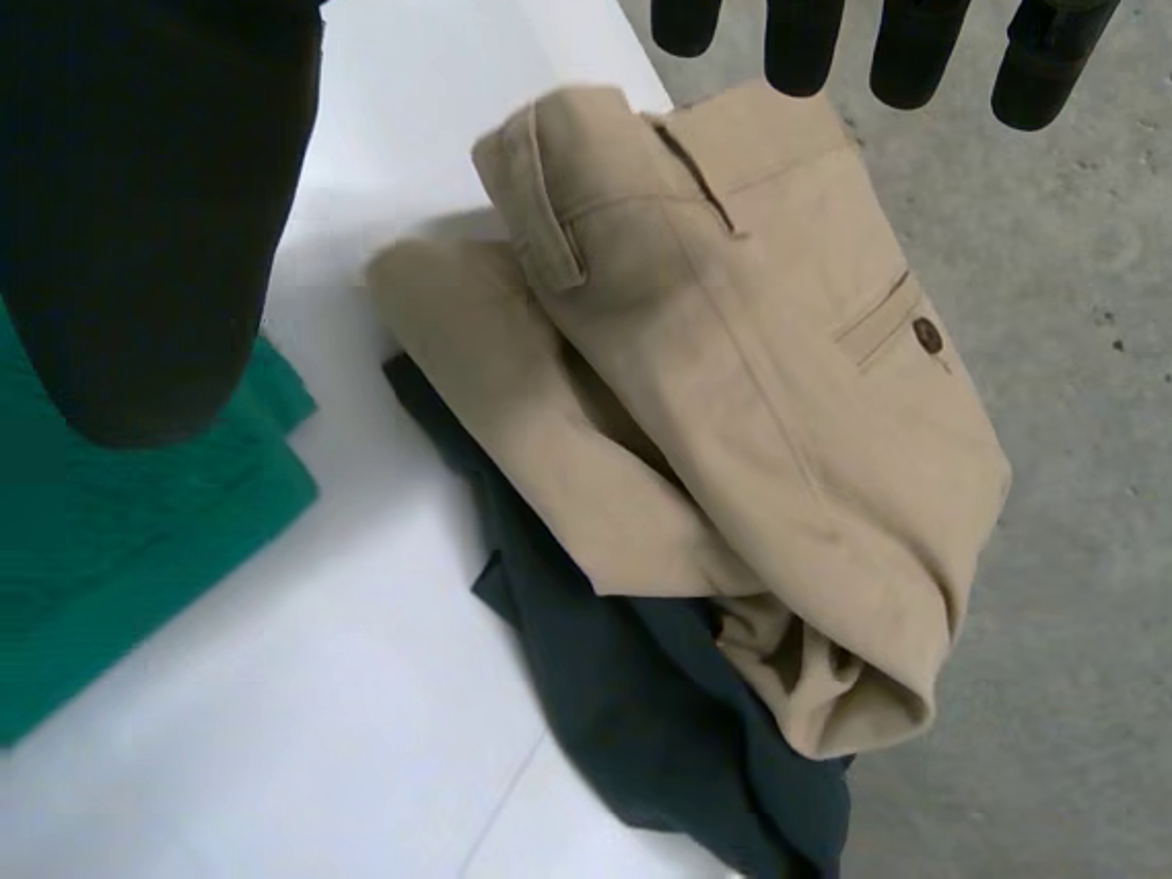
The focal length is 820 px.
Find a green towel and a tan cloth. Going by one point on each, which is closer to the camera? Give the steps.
Green towel: at (116, 538), depth ≈ 17.3 cm
Tan cloth: at (707, 245), depth ≈ 25.4 cm
Compare the depths: 17.3 < 25.4
Answer: green towel
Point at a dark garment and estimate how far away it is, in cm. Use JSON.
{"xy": [674, 744], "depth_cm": 26.0}
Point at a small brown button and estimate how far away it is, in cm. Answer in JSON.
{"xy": [927, 332], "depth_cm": 31.9}
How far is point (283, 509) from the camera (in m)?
0.21
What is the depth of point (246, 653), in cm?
19.2
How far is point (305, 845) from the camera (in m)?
0.19
